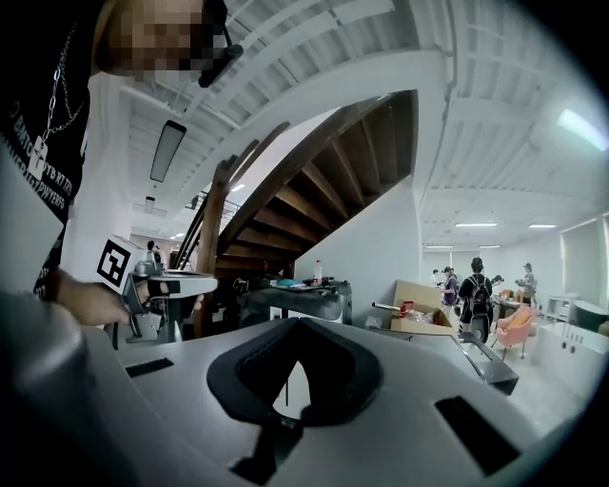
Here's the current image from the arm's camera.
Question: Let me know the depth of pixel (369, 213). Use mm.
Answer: Roughly 1827 millimetres.

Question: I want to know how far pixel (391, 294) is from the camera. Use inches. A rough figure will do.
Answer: Roughly 63 inches.

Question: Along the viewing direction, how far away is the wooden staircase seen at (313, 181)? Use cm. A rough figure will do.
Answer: 110 centimetres.

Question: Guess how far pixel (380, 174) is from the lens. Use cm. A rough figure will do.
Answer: 154 centimetres or so.

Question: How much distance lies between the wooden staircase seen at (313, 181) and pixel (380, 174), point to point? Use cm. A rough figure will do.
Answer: Straight line: 105 centimetres.

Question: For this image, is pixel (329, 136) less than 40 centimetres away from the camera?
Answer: No.

